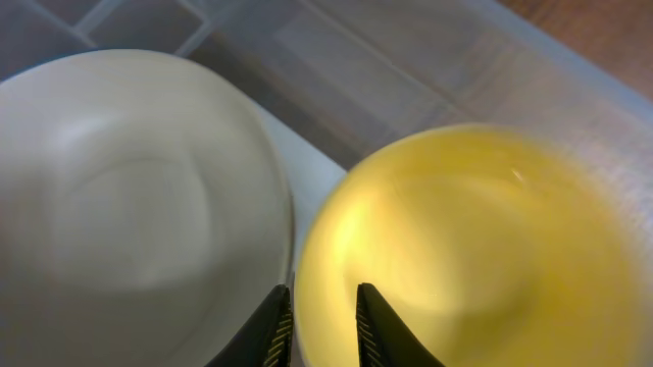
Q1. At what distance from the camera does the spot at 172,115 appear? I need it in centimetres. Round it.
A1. 19 centimeters.

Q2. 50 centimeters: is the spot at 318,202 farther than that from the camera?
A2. Nope.

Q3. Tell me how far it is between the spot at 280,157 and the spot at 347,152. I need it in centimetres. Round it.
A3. 5 centimeters.

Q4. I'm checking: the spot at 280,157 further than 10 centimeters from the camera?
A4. Yep.

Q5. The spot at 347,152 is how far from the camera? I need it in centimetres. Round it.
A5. 22 centimeters.

